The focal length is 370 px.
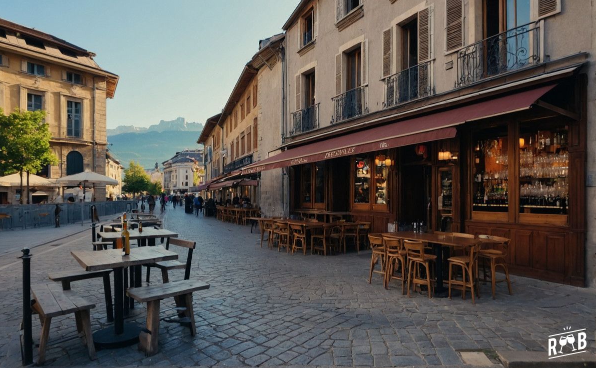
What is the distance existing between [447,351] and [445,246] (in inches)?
117

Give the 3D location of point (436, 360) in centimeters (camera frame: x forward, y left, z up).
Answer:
(336, -125, -159)

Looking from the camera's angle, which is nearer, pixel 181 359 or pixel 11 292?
pixel 181 359

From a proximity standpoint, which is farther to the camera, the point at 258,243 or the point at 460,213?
the point at 258,243

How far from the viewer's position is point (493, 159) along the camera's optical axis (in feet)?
24.7

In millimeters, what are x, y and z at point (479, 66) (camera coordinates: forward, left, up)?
(7526, -3650, 2359)

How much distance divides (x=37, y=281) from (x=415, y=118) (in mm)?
8282

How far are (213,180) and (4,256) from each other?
2259 cm

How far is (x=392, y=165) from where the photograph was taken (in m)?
10.3

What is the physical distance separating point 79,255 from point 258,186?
16.2 meters

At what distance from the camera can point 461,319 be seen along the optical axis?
4.44 metres

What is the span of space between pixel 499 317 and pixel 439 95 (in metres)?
5.35

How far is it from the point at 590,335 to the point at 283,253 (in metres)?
6.73

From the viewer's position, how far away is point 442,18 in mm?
8580

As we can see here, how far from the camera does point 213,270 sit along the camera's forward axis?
7.46 metres

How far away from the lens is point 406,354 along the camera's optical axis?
138 inches

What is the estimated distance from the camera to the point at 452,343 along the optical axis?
3.71 meters

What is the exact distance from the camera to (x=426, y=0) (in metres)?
9.04

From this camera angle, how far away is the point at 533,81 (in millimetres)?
6194

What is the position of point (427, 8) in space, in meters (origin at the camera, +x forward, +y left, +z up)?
(8.98, -3.11, 4.22)

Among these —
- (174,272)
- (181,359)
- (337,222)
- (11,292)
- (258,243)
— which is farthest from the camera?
(258,243)

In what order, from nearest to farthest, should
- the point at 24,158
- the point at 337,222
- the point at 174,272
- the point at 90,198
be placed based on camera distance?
the point at 174,272 < the point at 337,222 < the point at 24,158 < the point at 90,198

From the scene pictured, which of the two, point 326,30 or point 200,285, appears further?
point 326,30
